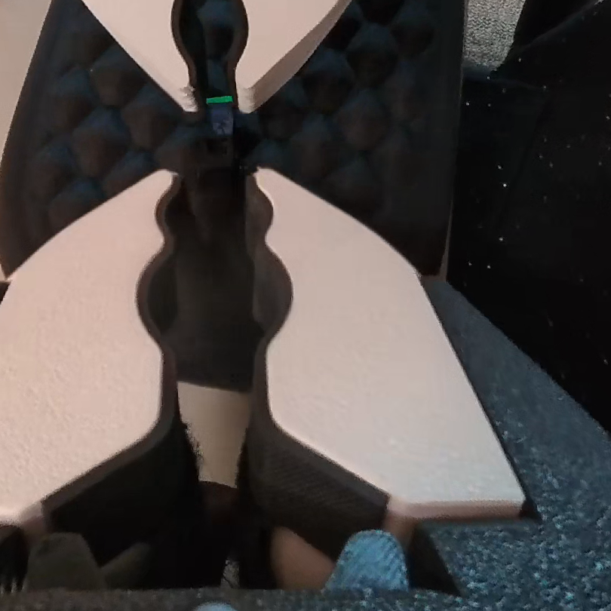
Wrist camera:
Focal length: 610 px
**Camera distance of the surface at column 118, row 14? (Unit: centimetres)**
11.6 centimetres.

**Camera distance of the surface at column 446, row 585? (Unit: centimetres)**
6.6 centimetres.

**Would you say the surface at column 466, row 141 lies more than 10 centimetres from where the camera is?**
Yes.

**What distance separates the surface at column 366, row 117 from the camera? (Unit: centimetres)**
16.9 centimetres.

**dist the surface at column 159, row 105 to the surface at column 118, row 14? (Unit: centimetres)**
4.3 centimetres.

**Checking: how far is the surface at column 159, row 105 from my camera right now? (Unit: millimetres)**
158 millimetres.

